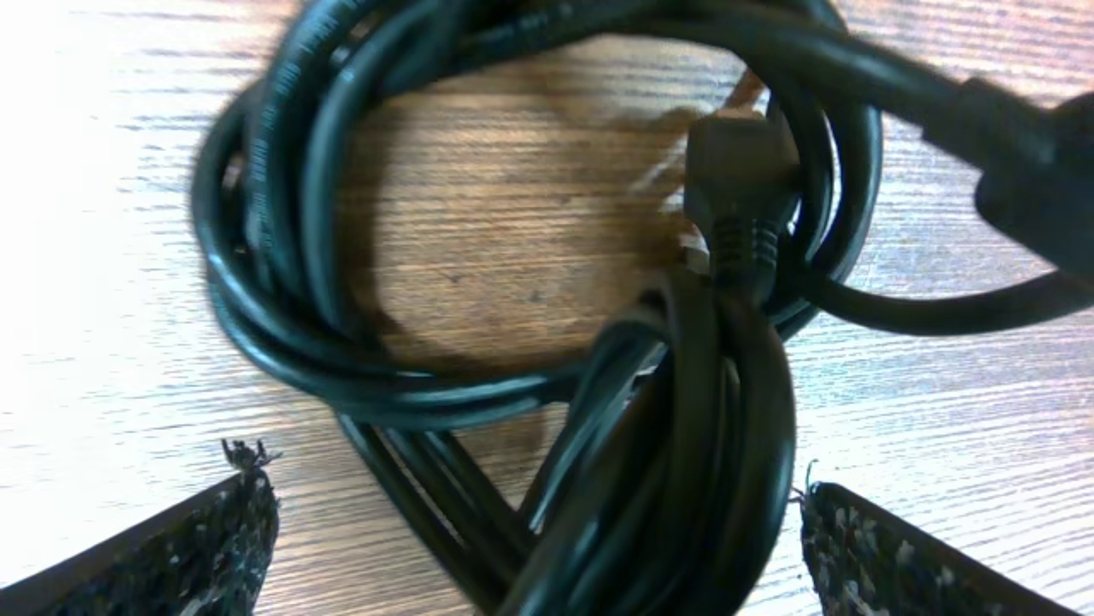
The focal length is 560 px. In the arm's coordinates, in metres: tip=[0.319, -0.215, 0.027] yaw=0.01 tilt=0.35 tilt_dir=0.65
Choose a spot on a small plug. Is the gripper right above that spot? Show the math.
Small plug: pixel (742, 182)
Where the gripper would land: (503, 425)
Offset right in the image ≈ 0.041 m
Offset up in the image ≈ 0.054 m
Image right, in the arm's axes = (cos(yaw), sin(yaw)) = (cos(0.01), sin(0.01)) = (1.000, 0.010)
Image up, in the arm's axes = (-sin(yaw), cos(yaw)) = (-0.010, 1.000)
Move = offset right · image right + offset up · image up = 0.041 · (1.000, 0.010) + 0.054 · (-0.010, 1.000) = (0.040, 0.054) m
Target = tip + move = (0.319, -0.215) + (0.040, 0.054) = (0.359, -0.161) m
Distance to move = √(0.040² + 0.054²) = 0.067 m
Lined up (within 0.02 m)? 0.067 ≥ 0.02, so no
